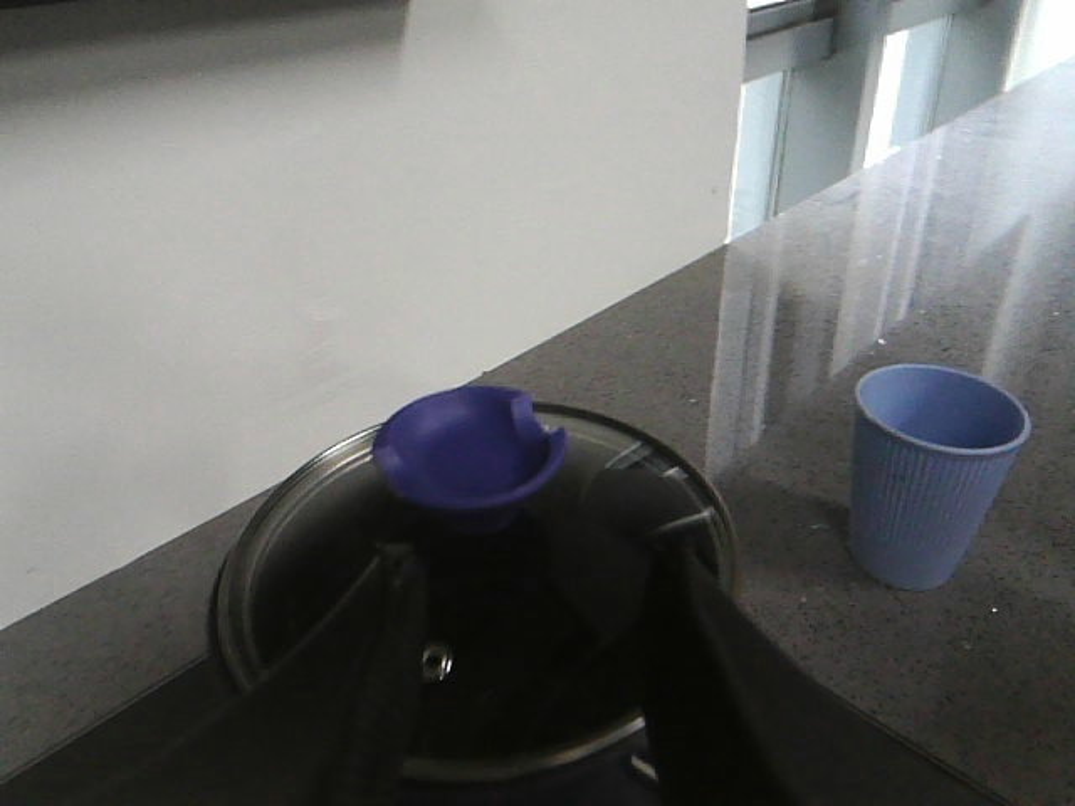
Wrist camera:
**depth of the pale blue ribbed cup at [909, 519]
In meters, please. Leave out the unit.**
0.423

